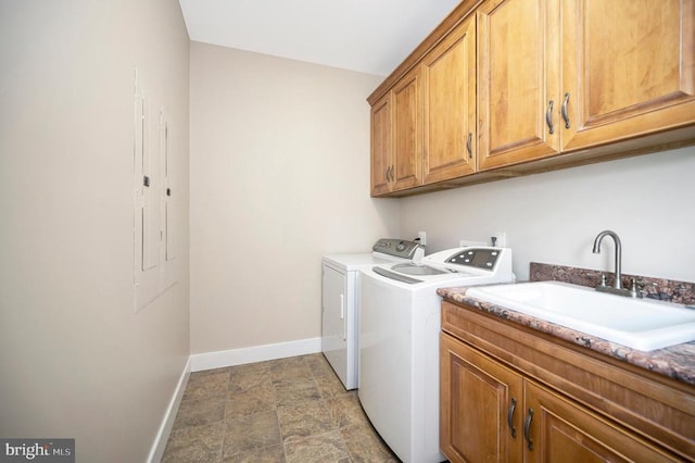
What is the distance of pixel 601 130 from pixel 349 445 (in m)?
1.83

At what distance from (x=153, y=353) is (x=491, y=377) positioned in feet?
5.06

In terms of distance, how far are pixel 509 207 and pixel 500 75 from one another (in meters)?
0.74

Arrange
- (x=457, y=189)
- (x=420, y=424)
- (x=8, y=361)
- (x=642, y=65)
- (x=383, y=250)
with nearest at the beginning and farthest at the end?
(x=8, y=361), (x=642, y=65), (x=420, y=424), (x=457, y=189), (x=383, y=250)

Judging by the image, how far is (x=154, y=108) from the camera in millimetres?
1421

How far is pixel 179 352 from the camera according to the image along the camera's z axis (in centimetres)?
195

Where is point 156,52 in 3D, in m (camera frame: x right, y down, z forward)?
(-0.99, -0.93, 1.45)

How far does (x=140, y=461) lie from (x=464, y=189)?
232 cm

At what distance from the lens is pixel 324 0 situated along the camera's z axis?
186 cm

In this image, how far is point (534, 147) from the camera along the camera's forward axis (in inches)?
46.7

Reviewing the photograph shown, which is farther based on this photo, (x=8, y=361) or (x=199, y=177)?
(x=199, y=177)

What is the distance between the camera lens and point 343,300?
2.07 m

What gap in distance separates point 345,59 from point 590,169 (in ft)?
7.00

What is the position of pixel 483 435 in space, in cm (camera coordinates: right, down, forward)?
(53, 79, 109)

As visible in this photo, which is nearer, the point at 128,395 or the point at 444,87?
the point at 128,395

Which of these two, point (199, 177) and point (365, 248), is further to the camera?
point (365, 248)

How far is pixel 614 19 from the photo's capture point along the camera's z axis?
917 mm

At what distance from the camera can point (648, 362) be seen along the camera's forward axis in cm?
62

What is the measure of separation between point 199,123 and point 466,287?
2.34 meters

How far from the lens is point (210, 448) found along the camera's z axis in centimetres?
150

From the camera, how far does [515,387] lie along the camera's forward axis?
98cm

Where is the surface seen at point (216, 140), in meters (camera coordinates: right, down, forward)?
(-1.10, -0.76, 2.34)

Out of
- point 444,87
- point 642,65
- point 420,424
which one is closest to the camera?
point 642,65
